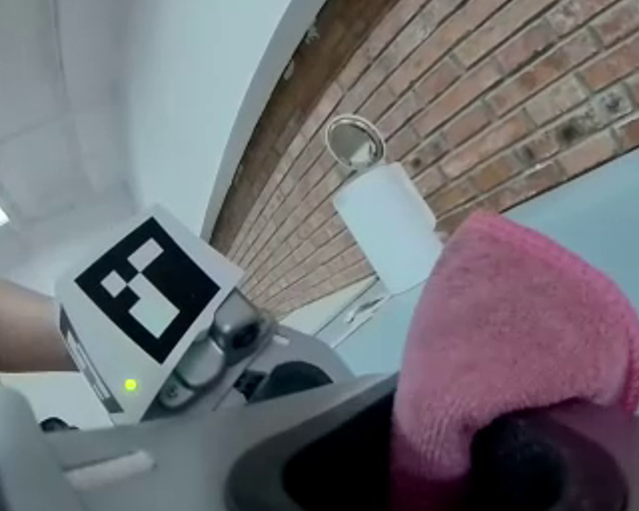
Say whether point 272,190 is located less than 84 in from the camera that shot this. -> yes
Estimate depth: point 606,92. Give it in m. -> 0.293
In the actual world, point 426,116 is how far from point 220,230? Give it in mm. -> 1654
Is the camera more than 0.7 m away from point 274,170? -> yes
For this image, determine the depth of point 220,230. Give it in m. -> 2.005
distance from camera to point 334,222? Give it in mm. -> 1031
